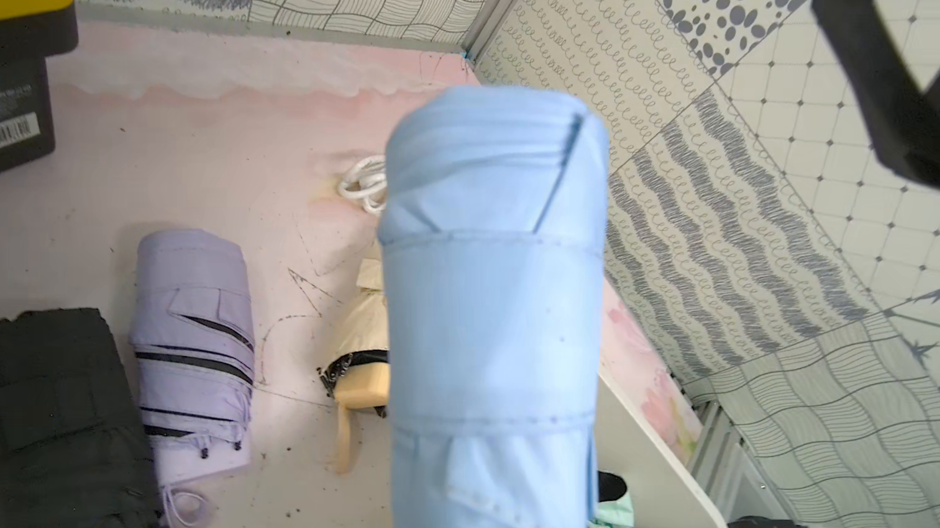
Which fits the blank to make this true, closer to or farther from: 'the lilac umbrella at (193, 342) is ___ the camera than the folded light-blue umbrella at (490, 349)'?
farther from
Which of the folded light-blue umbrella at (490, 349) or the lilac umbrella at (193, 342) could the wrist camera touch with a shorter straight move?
the folded light-blue umbrella
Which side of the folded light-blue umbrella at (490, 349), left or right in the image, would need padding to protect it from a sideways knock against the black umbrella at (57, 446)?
left
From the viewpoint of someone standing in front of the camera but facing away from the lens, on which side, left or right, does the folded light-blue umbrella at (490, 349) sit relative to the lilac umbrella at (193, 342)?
right
